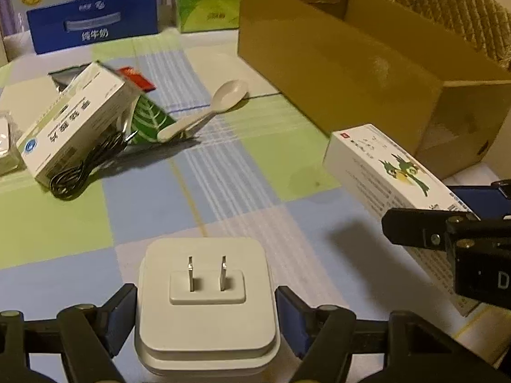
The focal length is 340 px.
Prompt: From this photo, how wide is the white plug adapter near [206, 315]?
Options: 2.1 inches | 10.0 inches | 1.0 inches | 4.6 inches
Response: 2.1 inches

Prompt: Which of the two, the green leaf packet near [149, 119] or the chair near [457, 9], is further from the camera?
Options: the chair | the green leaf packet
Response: the chair

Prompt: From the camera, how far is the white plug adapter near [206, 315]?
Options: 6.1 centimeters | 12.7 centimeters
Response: 12.7 centimeters

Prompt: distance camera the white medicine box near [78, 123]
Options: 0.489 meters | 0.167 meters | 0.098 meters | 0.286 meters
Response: 0.286 meters

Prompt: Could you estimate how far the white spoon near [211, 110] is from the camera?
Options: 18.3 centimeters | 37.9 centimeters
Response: 37.9 centimeters

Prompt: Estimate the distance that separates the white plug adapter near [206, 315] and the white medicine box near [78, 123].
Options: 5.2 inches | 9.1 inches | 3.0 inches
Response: 9.1 inches

